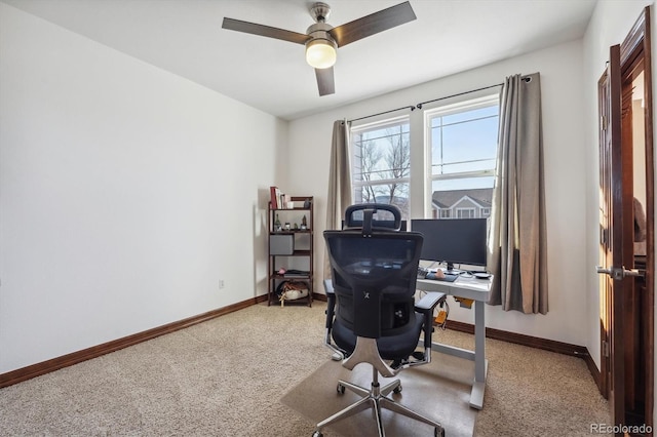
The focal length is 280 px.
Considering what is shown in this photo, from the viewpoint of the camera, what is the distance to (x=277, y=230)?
407 cm

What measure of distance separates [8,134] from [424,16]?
3.20m

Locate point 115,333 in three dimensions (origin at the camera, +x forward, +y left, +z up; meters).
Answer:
(2.56, 1.95, -1.06)

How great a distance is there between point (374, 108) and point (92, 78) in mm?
2911

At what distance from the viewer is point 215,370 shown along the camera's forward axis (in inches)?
87.4

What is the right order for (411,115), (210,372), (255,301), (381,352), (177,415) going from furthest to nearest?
1. (255,301)
2. (411,115)
3. (210,372)
4. (177,415)
5. (381,352)

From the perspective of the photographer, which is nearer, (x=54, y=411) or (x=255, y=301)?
(x=54, y=411)

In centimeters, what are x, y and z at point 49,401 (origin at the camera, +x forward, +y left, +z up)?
(184, 183, -120)

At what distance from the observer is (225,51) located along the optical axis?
2602mm

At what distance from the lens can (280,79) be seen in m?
3.13

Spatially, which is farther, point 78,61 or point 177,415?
point 78,61

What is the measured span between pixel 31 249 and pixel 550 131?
4.40 metres

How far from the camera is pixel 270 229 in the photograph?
408 centimetres

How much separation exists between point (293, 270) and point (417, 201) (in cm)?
204

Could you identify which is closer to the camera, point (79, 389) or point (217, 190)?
point (79, 389)

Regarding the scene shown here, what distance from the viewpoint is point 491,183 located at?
292cm

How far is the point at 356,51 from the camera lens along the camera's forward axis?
2604mm

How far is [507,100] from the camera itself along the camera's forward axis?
104 inches

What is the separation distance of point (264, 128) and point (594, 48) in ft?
11.7

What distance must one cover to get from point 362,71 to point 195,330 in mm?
3290

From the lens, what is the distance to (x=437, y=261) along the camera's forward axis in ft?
8.00

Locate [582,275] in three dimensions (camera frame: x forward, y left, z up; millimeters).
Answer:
(2406, -2181, -489)

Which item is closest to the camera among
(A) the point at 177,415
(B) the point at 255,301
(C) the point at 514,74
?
(A) the point at 177,415
